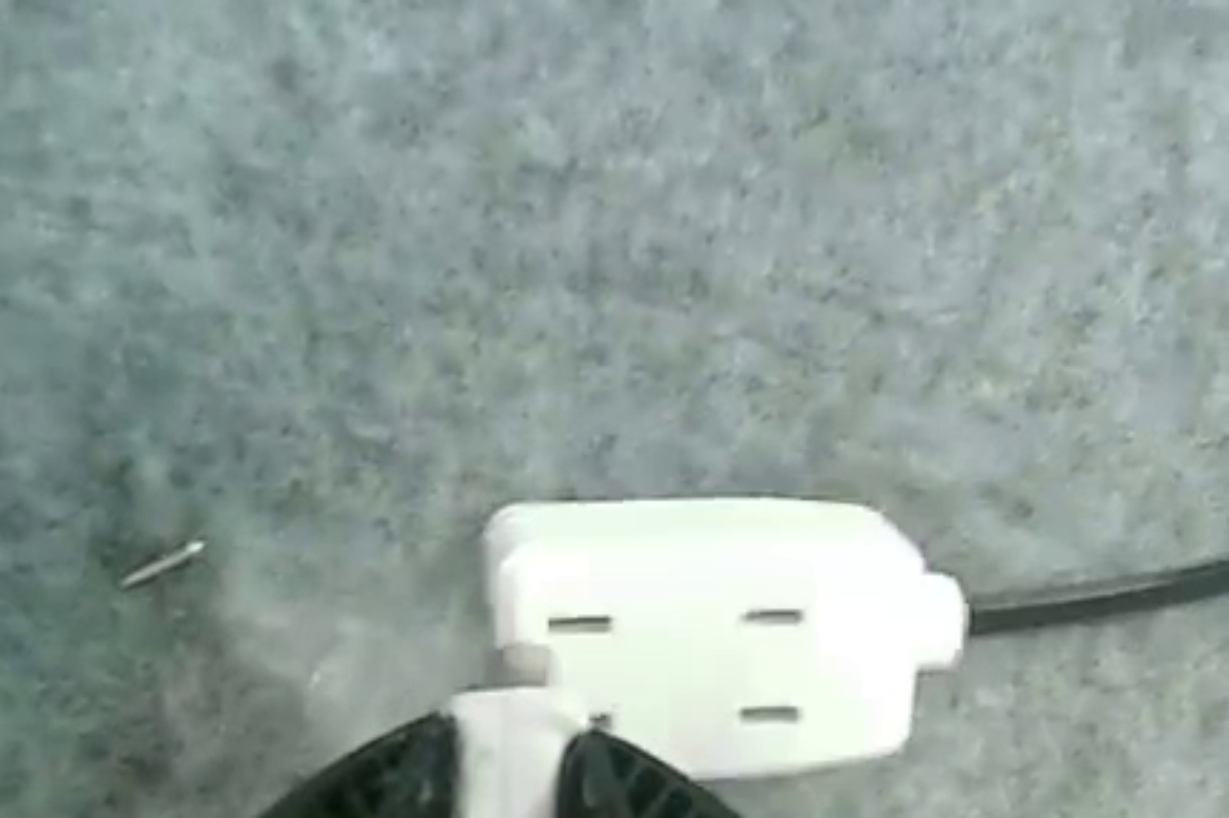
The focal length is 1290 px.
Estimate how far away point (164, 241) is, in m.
0.14
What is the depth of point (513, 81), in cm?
14.9
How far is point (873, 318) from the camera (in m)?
0.17
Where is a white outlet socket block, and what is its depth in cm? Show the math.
Pixel: (738, 636)
Edge pixels: (724, 498), (732, 776)
Apparent span = √((732 − 724)² + (776 − 498)²) = 278 px
Actual span ≈ 3.3 cm
Distance = focal length × actual span / apparent span = 1290 × 3.3 / 278 = 15.3 cm
